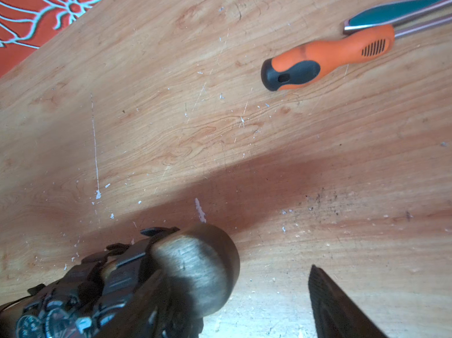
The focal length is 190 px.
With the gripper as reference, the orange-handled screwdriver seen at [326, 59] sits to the right.
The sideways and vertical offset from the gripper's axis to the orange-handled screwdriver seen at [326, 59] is 7 cm to the right and 9 cm up.
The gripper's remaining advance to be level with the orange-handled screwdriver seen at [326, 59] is 13 cm.
